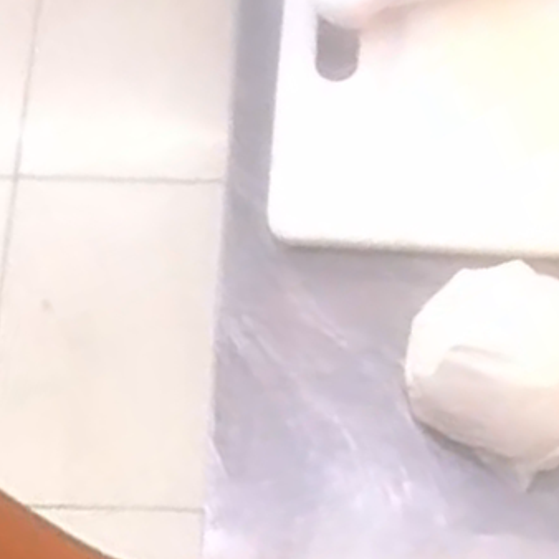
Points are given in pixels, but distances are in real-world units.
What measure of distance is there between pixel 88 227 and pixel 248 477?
0.943 metres

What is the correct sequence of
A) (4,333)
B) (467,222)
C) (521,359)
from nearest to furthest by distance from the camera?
1. (521,359)
2. (467,222)
3. (4,333)

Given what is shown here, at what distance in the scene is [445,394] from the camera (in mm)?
488

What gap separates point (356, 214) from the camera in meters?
0.552

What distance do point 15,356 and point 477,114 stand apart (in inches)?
36.56

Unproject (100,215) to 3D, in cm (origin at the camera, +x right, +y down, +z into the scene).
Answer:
(-20.5, -7.4, 143.1)

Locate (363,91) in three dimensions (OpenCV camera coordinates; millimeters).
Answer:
(39, -87, 563)

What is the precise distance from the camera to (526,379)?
1.543ft

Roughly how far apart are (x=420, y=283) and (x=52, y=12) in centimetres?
105.9

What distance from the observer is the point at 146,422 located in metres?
1.369

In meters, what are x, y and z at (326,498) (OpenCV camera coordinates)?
(0.020, 0.092, 0.514)

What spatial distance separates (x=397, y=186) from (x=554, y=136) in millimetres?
76

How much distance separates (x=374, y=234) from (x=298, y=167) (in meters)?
0.046

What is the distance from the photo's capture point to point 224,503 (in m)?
0.514

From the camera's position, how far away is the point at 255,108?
1.856 ft

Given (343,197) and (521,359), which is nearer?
(521,359)

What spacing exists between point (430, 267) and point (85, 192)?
0.946 metres

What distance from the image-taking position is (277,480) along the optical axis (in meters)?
0.518

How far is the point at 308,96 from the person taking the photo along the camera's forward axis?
0.563m

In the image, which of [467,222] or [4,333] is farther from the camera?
[4,333]

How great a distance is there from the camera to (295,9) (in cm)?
56.4

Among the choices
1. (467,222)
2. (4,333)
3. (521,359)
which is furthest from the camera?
(4,333)
